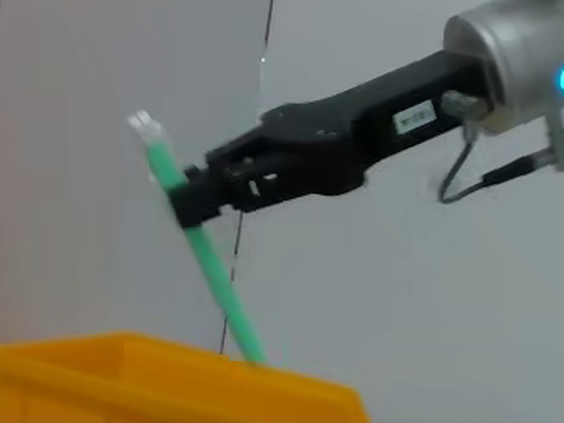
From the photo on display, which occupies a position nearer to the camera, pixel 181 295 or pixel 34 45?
pixel 34 45

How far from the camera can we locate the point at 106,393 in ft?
1.797

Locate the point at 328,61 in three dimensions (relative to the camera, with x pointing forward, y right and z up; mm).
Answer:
(996, 45, 145)

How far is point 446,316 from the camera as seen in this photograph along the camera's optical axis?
96.6 cm

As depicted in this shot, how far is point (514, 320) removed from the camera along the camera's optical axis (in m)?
0.949

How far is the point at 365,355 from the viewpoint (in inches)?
38.92

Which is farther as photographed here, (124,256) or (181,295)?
(181,295)

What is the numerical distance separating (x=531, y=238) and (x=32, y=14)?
1.630ft

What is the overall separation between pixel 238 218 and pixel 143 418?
493 mm

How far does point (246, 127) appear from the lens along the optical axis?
3.283 feet

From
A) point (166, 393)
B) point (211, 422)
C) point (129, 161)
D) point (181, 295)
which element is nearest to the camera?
point (211, 422)

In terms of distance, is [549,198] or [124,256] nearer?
[124,256]

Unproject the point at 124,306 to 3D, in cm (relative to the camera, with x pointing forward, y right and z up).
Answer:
(84.3, -13.1, -7.9)

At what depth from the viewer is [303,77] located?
3.292ft

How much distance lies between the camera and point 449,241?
3.167 feet

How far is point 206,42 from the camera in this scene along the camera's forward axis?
90.4cm

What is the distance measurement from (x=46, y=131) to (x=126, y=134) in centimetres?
10.2

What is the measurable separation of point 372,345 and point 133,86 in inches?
14.01

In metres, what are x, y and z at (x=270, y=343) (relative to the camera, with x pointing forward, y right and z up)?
(1.015, -0.012, -0.133)

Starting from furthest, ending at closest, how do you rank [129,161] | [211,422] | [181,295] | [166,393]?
[181,295] → [129,161] → [166,393] → [211,422]

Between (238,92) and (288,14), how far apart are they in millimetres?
98

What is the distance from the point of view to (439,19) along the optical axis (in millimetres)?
964

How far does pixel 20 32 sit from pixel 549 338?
0.547 m
